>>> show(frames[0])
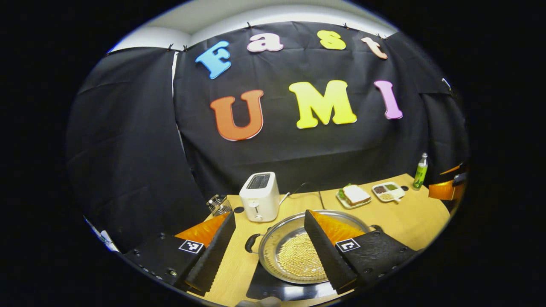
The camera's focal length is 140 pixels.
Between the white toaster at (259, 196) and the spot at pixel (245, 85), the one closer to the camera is the white toaster at (259, 196).
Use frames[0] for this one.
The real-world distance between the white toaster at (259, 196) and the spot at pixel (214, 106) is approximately 593 mm.
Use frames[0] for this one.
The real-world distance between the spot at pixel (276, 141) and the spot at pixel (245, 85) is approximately 392 mm.
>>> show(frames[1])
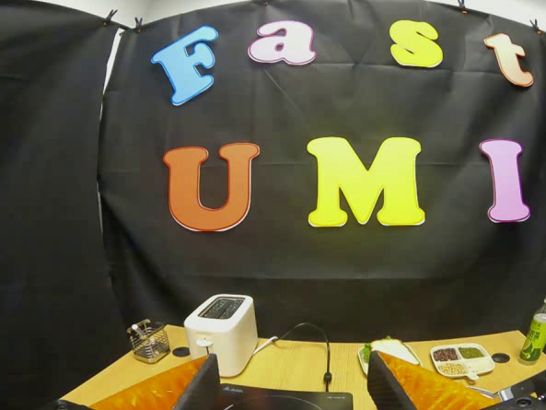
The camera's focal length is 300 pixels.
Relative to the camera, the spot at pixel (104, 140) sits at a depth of 906 mm.
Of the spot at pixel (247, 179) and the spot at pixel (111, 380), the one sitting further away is the spot at pixel (247, 179).
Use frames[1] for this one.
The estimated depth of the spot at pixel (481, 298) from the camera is 684 mm.
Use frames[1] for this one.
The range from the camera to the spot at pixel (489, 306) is 675 mm.
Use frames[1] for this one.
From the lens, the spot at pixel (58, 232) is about 694 mm away.
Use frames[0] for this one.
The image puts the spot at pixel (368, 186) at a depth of 568 mm.
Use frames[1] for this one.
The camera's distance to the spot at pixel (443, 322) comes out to 708 mm.
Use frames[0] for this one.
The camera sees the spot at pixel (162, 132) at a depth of 553 mm.
